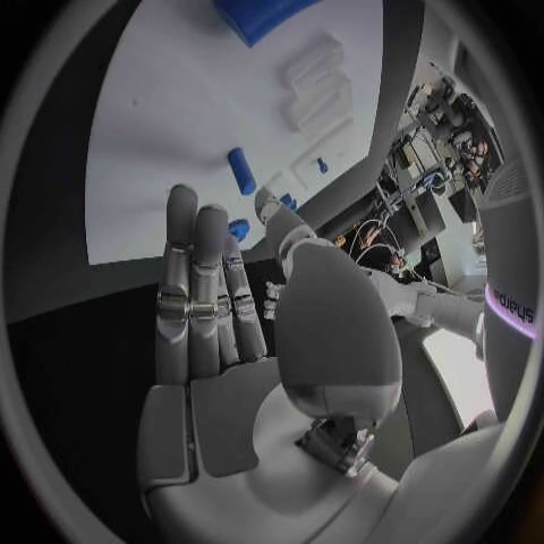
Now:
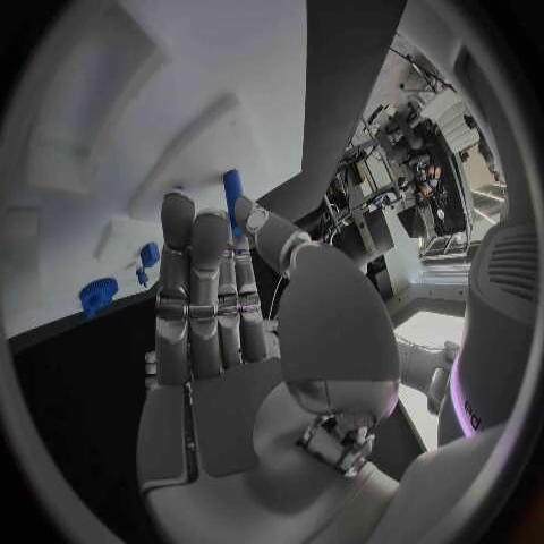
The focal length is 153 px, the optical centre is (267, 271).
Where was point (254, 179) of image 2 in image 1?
[345, 159]
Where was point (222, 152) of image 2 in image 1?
[340, 142]
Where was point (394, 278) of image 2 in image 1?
[449, 268]
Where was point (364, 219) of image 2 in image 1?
[415, 202]
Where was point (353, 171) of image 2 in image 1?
[400, 155]
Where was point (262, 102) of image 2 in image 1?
[360, 121]
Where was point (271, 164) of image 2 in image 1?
[355, 151]
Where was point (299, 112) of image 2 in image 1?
[372, 123]
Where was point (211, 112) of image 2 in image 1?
[343, 125]
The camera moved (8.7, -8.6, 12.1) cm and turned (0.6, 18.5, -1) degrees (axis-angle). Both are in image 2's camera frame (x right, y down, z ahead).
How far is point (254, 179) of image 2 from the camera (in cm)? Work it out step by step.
Same point in image 1: (345, 159)
Lens distortion: too large to triangulate
Depth by eye ≈ 16.9 cm
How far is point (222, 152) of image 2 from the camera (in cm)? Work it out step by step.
Same point in image 1: (340, 142)
Lens distortion: too large to triangulate
Depth by eye ≈ 10.3 cm
